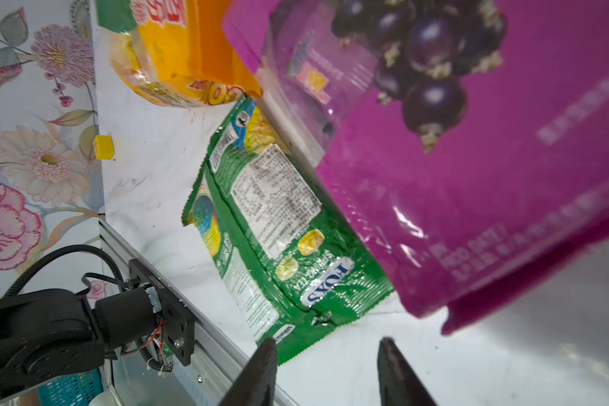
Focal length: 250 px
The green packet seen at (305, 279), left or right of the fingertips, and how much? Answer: left: 1.0 cm
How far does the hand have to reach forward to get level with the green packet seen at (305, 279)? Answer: 5.5 cm
